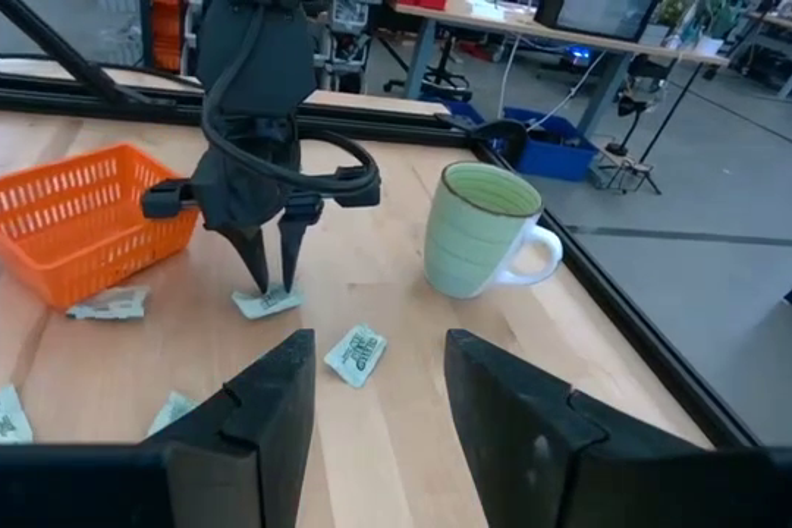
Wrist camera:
> Would a small leftward step of the gripper, as seen by the wrist camera, shrink its side-to-side gap to the cup?
No.
> In a sideways sweep starting at the far left edge of the camera view, does the gripper line up with the cup after or before its current spot?
After.
> Which direction, right or left, would a camera pan that heads away from the orange tray at [68, 232]?
Right.
